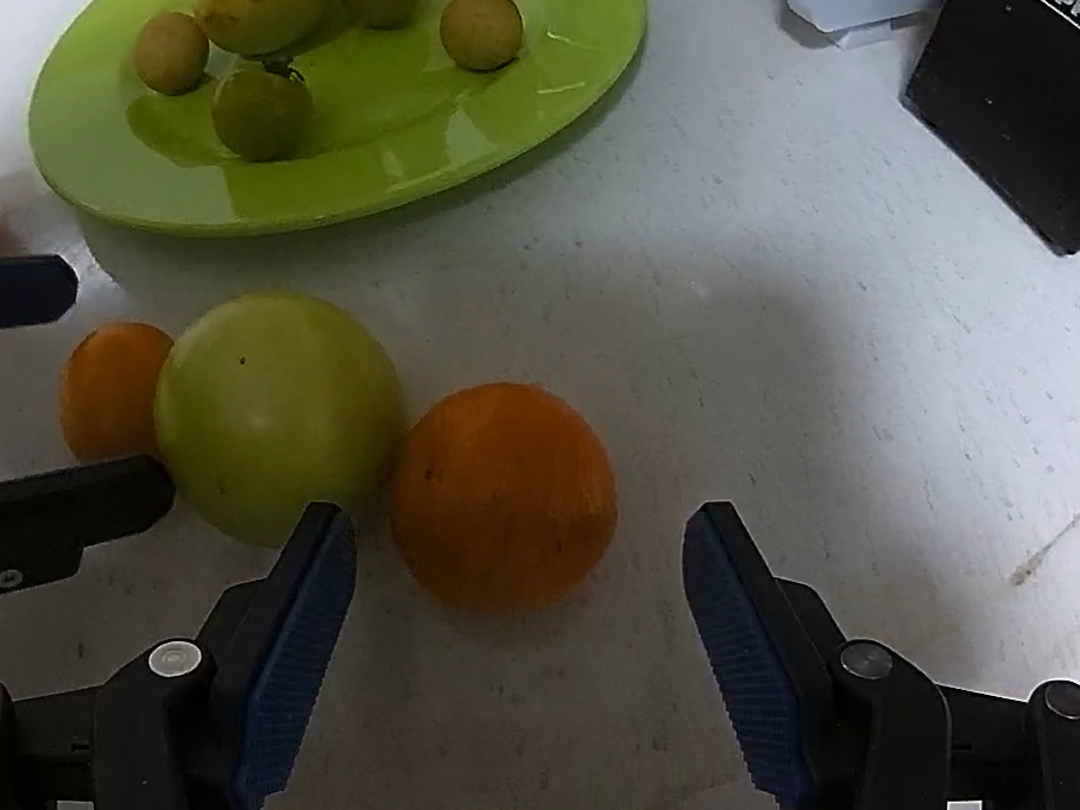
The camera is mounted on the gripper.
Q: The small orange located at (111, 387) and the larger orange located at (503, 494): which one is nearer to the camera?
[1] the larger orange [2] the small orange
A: [1]
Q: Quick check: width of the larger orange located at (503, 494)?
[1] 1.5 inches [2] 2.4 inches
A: [1]
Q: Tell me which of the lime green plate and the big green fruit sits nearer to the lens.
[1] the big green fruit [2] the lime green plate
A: [1]
